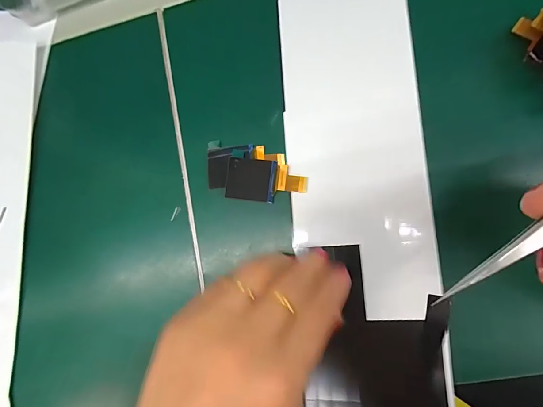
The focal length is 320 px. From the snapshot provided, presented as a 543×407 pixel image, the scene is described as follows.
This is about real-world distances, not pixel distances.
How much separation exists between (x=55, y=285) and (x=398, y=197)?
0.862ft

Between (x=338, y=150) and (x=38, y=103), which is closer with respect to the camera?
(x=338, y=150)

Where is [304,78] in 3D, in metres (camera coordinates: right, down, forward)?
(0.022, -0.085, 0.216)

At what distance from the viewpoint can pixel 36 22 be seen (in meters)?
0.251

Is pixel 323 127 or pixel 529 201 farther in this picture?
pixel 323 127

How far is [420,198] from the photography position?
0.194m

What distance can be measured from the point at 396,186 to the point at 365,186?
0.019 metres

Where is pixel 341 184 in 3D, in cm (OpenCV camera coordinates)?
(4.5, -1.2, 20.5)

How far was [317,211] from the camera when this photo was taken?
203mm

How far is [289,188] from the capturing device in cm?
20.6

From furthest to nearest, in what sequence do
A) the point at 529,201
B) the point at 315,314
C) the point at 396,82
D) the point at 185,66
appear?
1. the point at 185,66
2. the point at 396,82
3. the point at 315,314
4. the point at 529,201

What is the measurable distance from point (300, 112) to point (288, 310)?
130 mm

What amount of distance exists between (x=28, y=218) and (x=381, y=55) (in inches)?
10.76

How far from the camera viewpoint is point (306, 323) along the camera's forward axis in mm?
147

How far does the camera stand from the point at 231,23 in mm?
246

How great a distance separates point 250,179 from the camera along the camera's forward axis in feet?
0.687

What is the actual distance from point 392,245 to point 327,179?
0.057m

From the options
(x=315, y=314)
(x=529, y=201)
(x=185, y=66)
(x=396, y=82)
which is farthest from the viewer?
(x=185, y=66)

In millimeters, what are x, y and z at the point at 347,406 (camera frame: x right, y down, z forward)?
(72, 194, 305)

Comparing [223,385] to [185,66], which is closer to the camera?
[223,385]

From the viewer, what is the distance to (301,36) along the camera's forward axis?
0.219 metres

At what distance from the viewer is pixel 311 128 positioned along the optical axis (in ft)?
0.696

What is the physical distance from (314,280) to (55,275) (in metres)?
0.211
